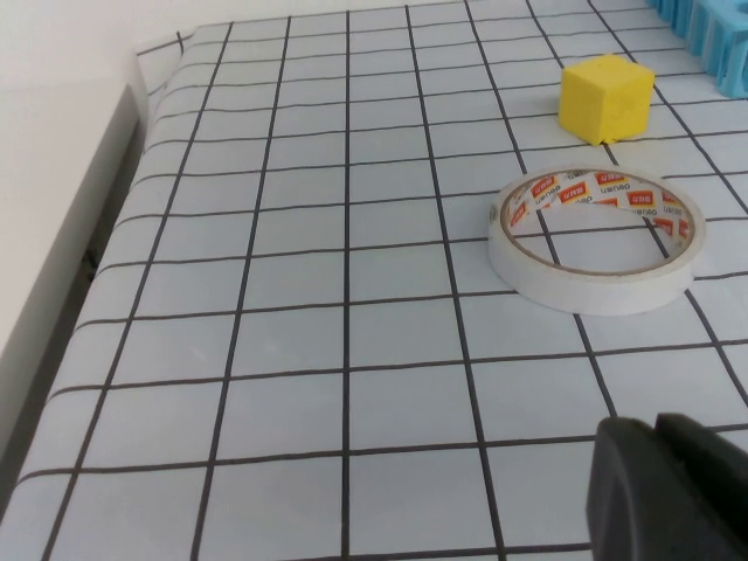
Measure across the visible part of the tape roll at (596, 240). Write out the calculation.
Actual size ~ 9.3 cm
Edge pixels: (488, 224), (696, 256)
Apparent size = sqrt((696 - 488)**2 + (256 - 224)**2) = 210 px
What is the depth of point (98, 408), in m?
0.30
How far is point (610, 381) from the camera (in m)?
0.29
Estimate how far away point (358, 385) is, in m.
0.29
